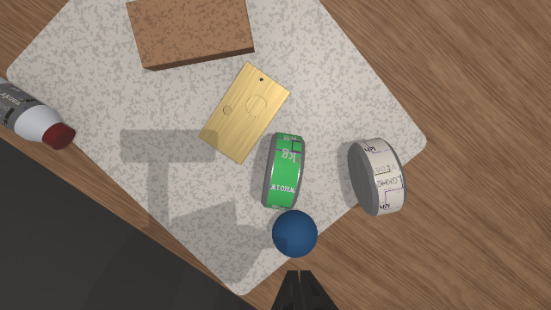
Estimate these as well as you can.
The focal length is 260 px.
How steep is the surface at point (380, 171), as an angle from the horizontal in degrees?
24°
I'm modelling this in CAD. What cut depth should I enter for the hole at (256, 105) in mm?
3 millimeters
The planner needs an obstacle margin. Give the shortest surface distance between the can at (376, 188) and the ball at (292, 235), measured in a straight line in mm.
59 millimeters
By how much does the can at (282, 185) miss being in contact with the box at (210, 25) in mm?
95 millimeters
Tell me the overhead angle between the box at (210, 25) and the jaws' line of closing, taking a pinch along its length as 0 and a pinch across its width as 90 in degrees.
10°
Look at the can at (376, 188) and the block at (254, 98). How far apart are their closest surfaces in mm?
92 millimeters
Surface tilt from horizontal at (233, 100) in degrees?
0°
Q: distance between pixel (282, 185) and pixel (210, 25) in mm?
184 millimeters
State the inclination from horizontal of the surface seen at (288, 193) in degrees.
15°
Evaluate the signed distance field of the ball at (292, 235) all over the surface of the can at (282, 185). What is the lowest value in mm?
13 millimeters
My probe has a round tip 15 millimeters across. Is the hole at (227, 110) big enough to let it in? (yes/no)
no
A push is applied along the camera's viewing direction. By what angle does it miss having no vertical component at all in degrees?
79°
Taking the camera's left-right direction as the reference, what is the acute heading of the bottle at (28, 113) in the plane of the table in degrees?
35°
